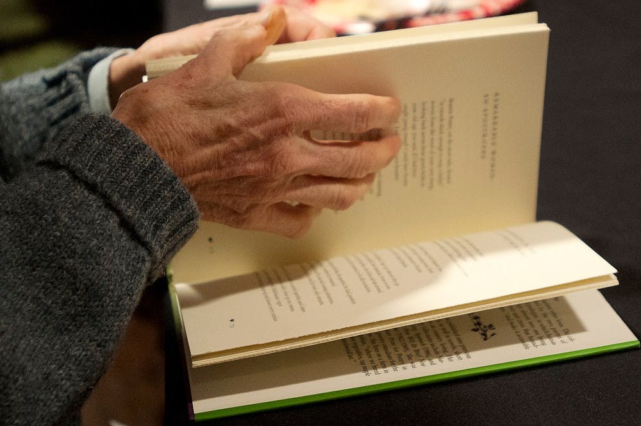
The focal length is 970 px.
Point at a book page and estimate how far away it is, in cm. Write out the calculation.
Pixel: (377, 289)
Opposite edges: (185, 324), (592, 251)
Size in the image = √((592 − 185)² + (324 − 251)²) = 413 px
Physical size ≈ 20.5 cm
Depth = focal length × physical size ÷ size in the image = 970 × 20.5 ÷ 413 = 48.1 cm
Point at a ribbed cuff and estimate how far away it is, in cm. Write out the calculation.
Pixel: (128, 183)
Opposite edges: (70, 125), (186, 240)
Size in the image = √((186 − 70)² + (240 − 125)²) = 163 px
Physical size ≈ 7.3 cm
Depth = focal length × physical size ÷ size in the image = 970 × 7.3 ÷ 163 = 43.4 cm
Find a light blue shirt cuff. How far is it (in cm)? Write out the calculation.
Pixel: (102, 83)
Opposite edges: (93, 111), (113, 52)
Size in the image = √((113 − 93)² + (111 − 52)²) = 62 px
Physical size ≈ 3.9 cm
Depth = focal length × physical size ÷ size in the image = 970 × 3.9 ÷ 62 = 61.0 cm
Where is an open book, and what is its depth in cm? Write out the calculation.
Pixel: (407, 209)
Opposite edges: (192, 357), (545, 77)
Size in the image = √((545 − 192)² + (357 − 77)²) = 451 px
Physical size ≈ 23.3 cm
Depth = focal length × physical size ÷ size in the image = 970 × 23.3 ÷ 451 = 50.1 cm
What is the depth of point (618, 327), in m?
0.470
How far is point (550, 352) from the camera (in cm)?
45.9
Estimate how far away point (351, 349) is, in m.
0.471
